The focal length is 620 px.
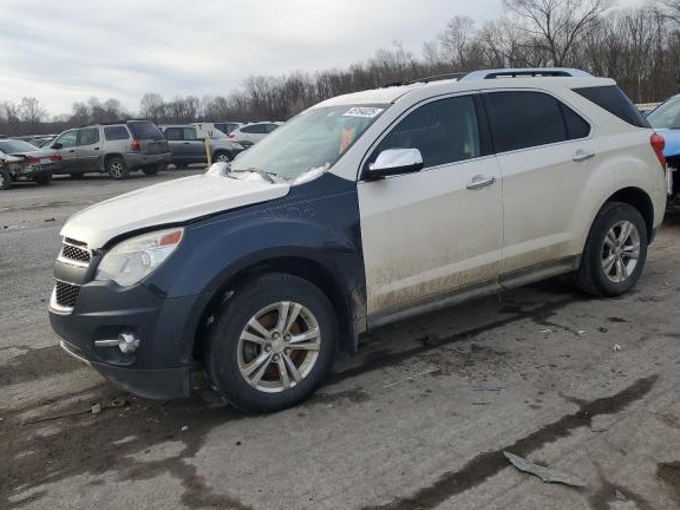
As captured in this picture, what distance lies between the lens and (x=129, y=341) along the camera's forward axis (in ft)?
10.8

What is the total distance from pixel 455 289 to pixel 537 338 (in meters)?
0.82

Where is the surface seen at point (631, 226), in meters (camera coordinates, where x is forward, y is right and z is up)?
(5.35, 2.53, 0.25)

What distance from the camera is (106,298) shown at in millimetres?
3294

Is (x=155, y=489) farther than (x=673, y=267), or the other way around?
(x=673, y=267)

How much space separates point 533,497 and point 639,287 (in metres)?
3.66

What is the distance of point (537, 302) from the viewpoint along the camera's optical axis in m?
5.44

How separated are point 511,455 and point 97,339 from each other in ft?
7.36

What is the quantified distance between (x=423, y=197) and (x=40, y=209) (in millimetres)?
12200

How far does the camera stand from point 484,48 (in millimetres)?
57834

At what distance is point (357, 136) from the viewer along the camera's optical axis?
402 cm

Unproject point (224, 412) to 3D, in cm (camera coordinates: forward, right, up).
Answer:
(372, -69, -94)

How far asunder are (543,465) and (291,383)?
1473 mm

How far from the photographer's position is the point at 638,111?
17.8ft

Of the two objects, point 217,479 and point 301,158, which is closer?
point 217,479

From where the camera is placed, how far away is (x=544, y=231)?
4.76m

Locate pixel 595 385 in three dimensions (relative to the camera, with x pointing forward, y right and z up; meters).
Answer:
(3.80, 1.57, -0.80)

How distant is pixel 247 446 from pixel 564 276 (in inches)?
144

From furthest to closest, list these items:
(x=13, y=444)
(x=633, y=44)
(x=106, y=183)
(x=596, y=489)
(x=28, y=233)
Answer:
(x=633, y=44) > (x=106, y=183) > (x=28, y=233) > (x=13, y=444) > (x=596, y=489)

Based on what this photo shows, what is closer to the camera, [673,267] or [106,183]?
[673,267]

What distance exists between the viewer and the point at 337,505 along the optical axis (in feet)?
9.14

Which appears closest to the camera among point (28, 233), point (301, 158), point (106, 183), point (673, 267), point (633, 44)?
point (301, 158)

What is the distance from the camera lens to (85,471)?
3189 mm
